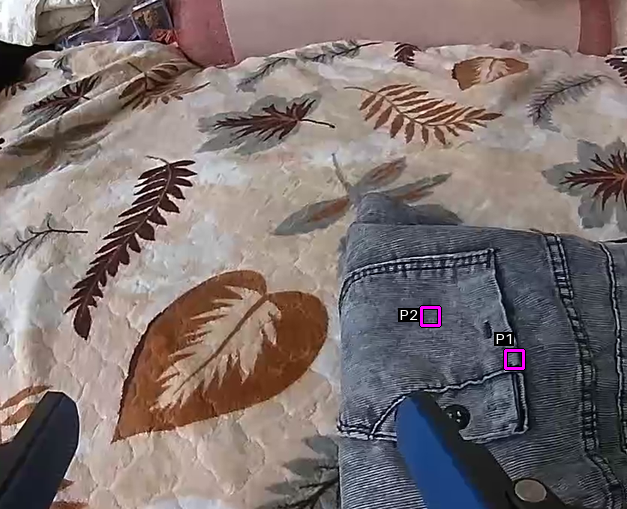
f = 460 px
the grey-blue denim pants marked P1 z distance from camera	8.5 inches
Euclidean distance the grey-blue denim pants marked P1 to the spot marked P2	2.3 inches
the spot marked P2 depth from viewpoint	10.2 inches
